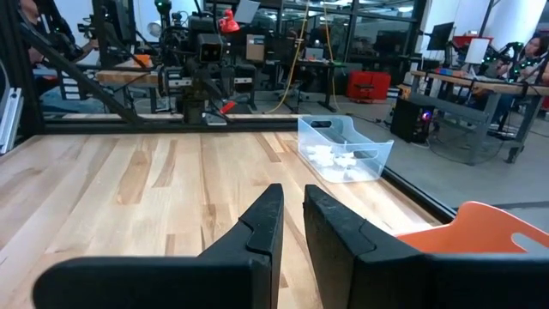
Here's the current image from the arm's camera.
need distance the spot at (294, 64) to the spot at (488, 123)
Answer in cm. Looks like 250.0 cm.
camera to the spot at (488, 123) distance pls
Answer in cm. That's 290.0 cm.
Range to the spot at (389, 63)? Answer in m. Maybe 4.910 m.
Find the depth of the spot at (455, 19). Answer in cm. Approximately 403.4 cm.
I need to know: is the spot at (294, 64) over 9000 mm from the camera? Nope
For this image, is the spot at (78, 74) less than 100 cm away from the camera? Yep
